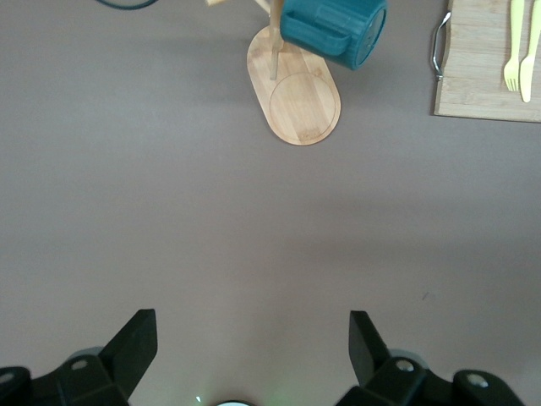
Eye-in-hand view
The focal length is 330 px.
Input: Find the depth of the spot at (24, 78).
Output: 0.580 meters
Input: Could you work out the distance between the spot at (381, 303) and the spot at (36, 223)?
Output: 0.698 meters
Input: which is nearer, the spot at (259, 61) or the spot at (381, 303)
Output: The spot at (259, 61)
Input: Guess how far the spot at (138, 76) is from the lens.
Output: 0.586 meters
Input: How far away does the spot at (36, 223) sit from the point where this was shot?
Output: 0.622 meters
